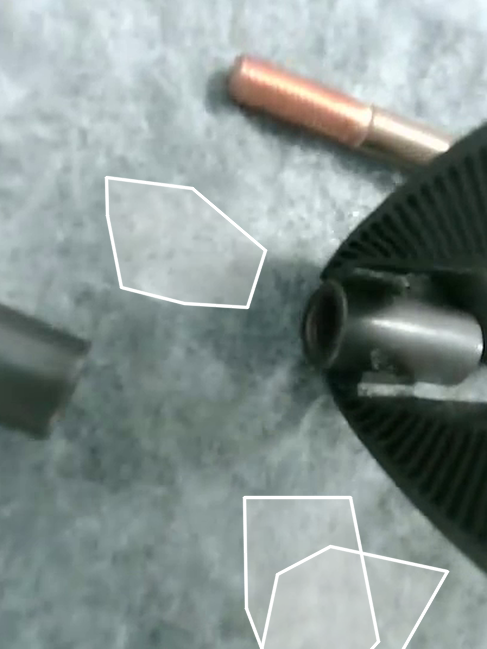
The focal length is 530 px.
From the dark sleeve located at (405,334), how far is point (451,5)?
roughly 9.2 centimetres
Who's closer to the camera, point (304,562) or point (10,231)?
point (10,231)
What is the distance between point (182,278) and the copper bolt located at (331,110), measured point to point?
roughly 5.0 centimetres
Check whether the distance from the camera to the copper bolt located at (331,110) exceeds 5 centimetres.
yep
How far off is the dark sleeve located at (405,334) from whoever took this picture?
roughly 11.1 centimetres
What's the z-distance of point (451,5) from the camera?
roughly 13.8 centimetres
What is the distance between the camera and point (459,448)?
roughly 8.4 centimetres
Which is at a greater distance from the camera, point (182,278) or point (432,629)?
point (432,629)
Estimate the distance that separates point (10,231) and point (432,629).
roughly 14.4 centimetres
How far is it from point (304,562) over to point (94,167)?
roughly 10.2 centimetres
